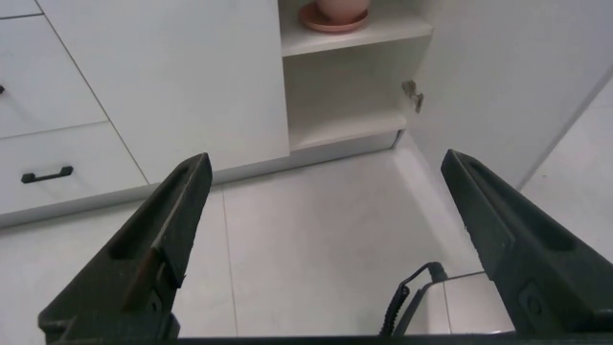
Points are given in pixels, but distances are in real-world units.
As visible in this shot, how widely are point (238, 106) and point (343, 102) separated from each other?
39.0 centimetres

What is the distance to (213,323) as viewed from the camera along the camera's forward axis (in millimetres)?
687

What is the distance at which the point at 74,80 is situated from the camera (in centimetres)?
58.3

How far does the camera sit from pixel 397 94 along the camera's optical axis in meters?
0.937

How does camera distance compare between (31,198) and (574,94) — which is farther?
(31,198)

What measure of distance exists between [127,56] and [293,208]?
0.523 m

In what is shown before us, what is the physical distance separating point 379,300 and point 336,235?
0.190m

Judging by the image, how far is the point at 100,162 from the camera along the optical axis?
726 mm

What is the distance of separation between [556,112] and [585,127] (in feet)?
2.740

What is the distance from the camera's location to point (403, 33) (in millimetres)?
731

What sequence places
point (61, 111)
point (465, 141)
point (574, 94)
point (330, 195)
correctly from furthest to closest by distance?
point (330, 195) → point (465, 141) → point (61, 111) → point (574, 94)

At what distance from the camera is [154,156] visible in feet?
2.473

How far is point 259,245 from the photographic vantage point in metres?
0.808

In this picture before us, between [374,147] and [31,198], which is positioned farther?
[374,147]

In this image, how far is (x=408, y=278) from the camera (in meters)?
0.752

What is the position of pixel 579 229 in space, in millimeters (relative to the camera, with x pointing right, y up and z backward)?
(742, -142, -847)

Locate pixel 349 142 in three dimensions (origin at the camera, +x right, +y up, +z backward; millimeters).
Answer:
(135, 105, -964)

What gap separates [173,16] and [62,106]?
0.287 m

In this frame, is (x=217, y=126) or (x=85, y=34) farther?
(x=217, y=126)

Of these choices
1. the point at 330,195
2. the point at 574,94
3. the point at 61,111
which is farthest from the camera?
the point at 330,195

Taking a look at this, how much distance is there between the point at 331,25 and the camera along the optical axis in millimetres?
712

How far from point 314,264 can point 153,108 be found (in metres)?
0.505

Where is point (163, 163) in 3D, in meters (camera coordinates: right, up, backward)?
(-0.345, 0.033, -0.775)
